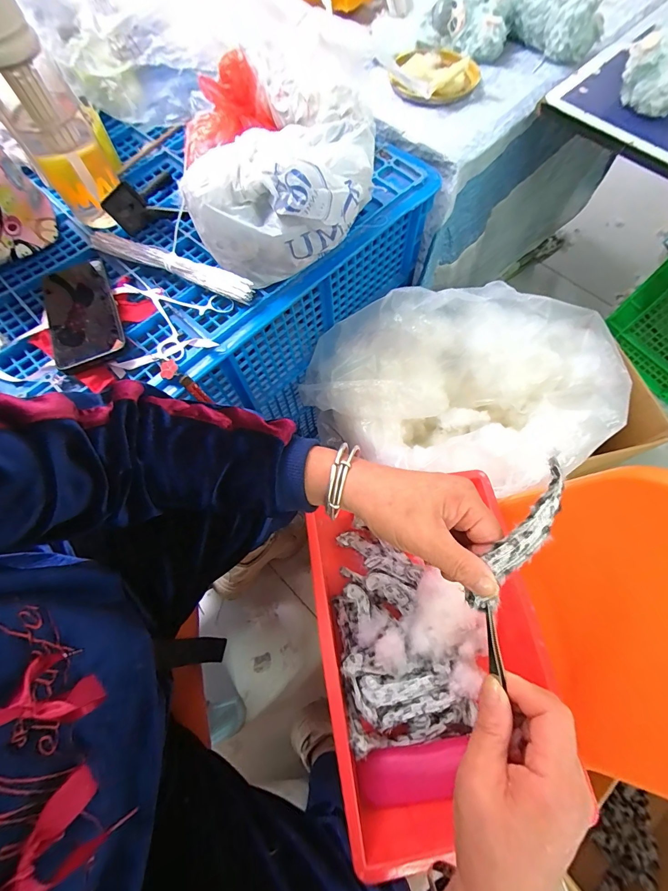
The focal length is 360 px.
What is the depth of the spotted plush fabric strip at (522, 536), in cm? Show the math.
Edge pixels: (563, 474), (470, 607)
True span: about 11.6 cm
Span in the image = sqrt((563 - 470)^2 + (607 - 474)^2) = 162 px
Distance = focal length * true span / span in the image = 360 * 11.6 / 162 = 25.8 cm
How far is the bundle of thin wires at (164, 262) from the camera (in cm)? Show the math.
Edge pixels: (90, 234), (253, 294)
True span: about 22.7 cm
Span in the image = sqrt((253 - 90)^2 + (294 - 234)^2) = 174 px
Distance = focal length * true span / span in the image = 360 * 22.7 / 174 = 47.0 cm
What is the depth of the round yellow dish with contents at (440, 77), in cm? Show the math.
Edge pixels: (389, 78), (481, 76)
True span: about 15.1 cm
Span in the image = sqrt((481 - 389)^2 + (78 - 76)^2) = 92 px
Distance = focal length * true span / span in the image = 360 * 15.1 / 92 = 59.1 cm
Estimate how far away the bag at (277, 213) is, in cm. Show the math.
Edge pixels: (179, 185), (373, 185)
True span: about 23.5 cm
Span in the image = 373 - 179 = 194 px
Distance = focal length * true span / span in the image = 360 * 23.5 / 194 = 43.6 cm
